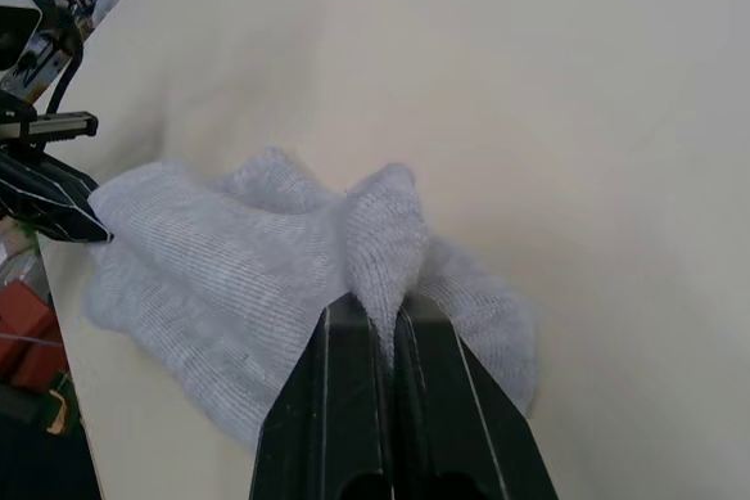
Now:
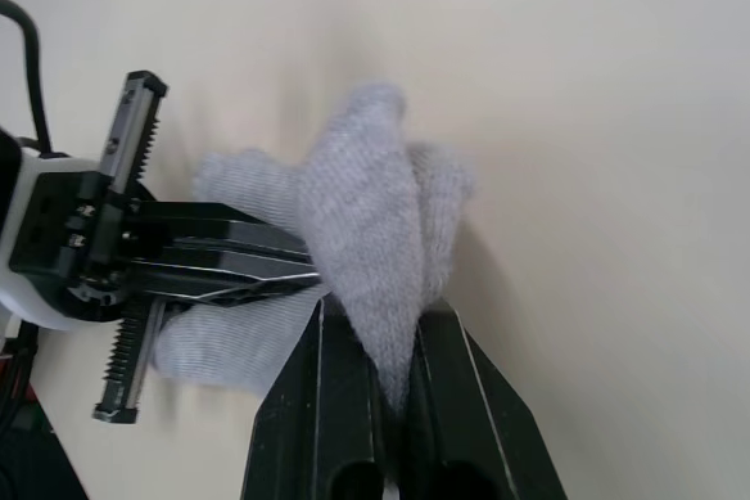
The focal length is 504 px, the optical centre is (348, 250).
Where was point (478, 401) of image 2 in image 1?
on the gripper
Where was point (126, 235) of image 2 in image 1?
moved
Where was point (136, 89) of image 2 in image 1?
moved
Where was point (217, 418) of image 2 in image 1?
hidden
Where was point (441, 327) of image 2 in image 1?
on the gripper
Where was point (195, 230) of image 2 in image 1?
moved
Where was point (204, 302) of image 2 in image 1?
moved
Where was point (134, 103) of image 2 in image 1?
moved
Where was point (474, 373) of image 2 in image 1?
on the gripper
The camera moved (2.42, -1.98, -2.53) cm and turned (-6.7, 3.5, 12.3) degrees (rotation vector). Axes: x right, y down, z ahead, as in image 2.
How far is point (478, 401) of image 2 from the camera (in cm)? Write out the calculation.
In image 1: it moves with the camera, so can't triangulate
Estimated depth ~ 6.3 cm
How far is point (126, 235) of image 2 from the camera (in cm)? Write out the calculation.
In image 1: it moved, so can't triangulate
Estimated depth ~ 17.2 cm
